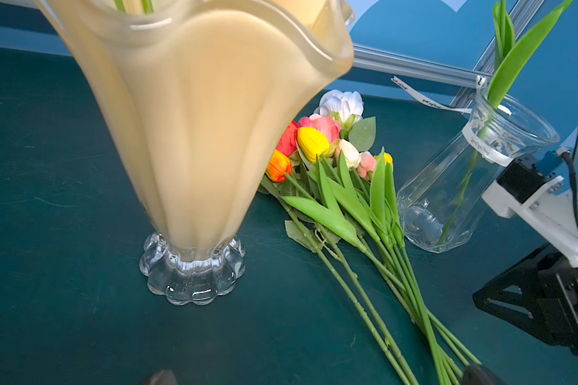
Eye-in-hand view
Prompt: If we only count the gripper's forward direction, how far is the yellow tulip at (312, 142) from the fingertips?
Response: 11.0 in.

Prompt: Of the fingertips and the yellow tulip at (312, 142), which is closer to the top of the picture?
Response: The yellow tulip at (312, 142).

